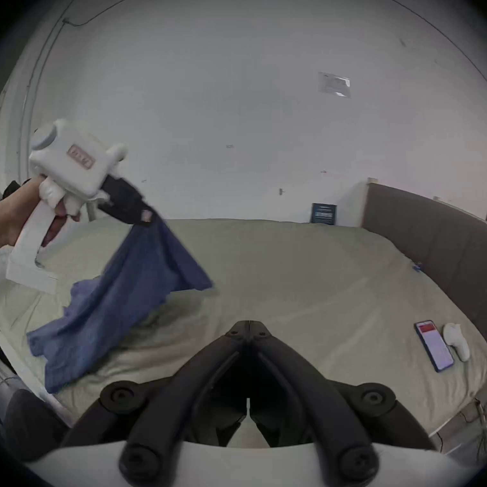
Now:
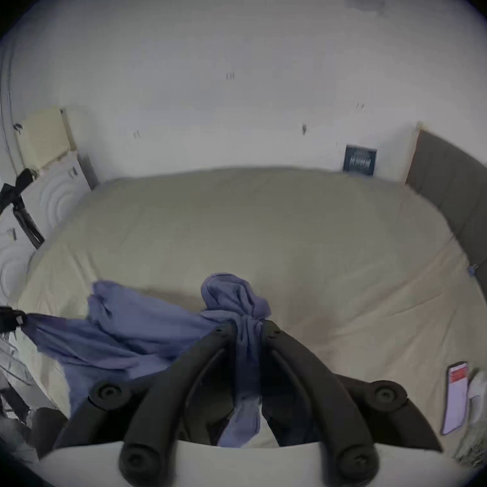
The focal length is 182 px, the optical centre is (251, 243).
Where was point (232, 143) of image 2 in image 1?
[224, 200]
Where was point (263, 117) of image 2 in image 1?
[250, 181]
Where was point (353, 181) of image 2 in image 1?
[318, 227]
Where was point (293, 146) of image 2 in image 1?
[271, 205]
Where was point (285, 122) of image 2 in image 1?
[266, 185]
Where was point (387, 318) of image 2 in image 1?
[351, 297]
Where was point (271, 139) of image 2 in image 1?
[255, 198]
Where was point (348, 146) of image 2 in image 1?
[314, 203]
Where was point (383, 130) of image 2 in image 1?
[341, 188]
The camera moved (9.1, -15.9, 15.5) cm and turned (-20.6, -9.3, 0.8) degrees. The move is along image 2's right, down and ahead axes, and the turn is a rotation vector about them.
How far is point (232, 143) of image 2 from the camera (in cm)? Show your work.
Same point in image 1: (224, 200)
Lens distortion: too large to triangulate
Depth by eye ~ 84.6 cm
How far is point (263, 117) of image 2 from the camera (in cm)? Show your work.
Same point in image 1: (250, 181)
Lens distortion: too large to triangulate
Depth by eye ~ 73.3 cm
